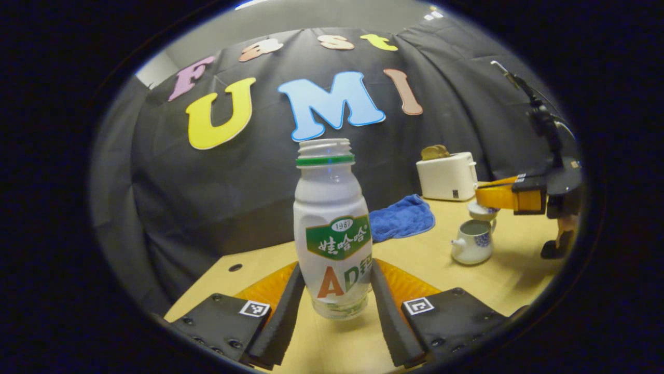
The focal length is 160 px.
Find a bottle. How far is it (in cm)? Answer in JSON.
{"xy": [330, 212], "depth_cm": 8.9}
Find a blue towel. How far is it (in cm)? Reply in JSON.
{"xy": [404, 219], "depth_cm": 42.7}
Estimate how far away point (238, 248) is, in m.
0.53
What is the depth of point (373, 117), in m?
0.54
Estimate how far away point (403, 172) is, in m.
0.59
